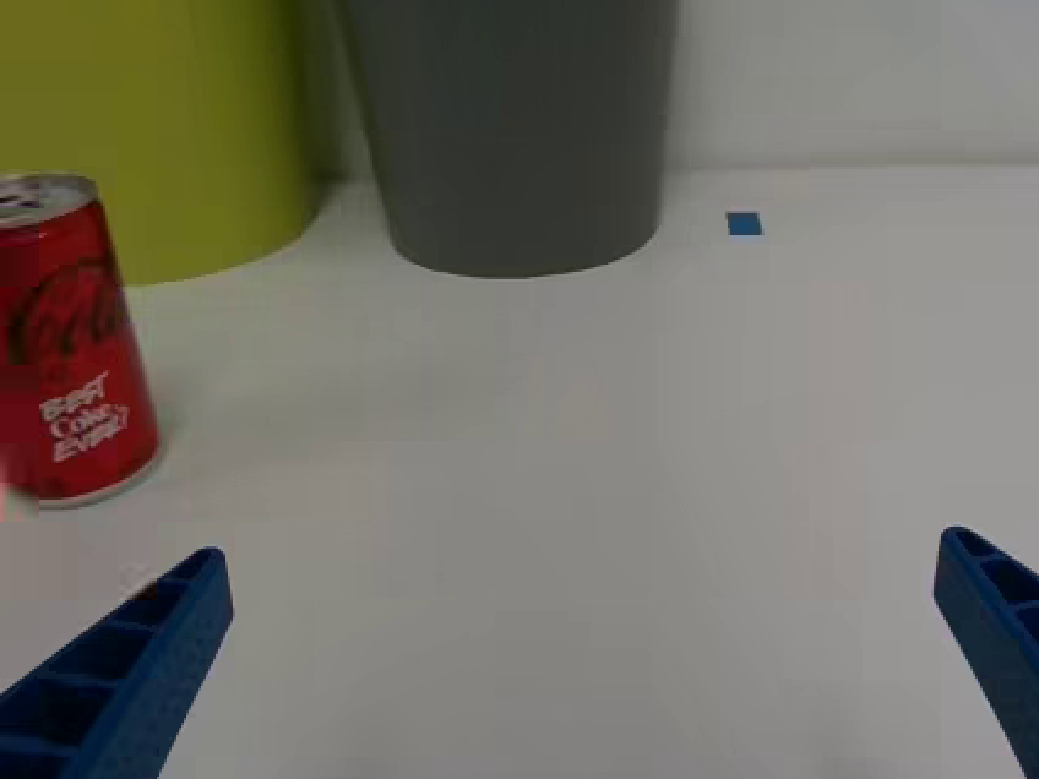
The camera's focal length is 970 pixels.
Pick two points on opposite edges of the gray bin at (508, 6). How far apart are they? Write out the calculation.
Physical size: about 16.5 cm
Edge pixels: (346, 30), (675, 30)
Apparent size = 675 - 346 = 329 px
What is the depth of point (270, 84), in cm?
51.4
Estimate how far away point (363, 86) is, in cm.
49.2
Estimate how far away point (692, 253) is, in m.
0.53
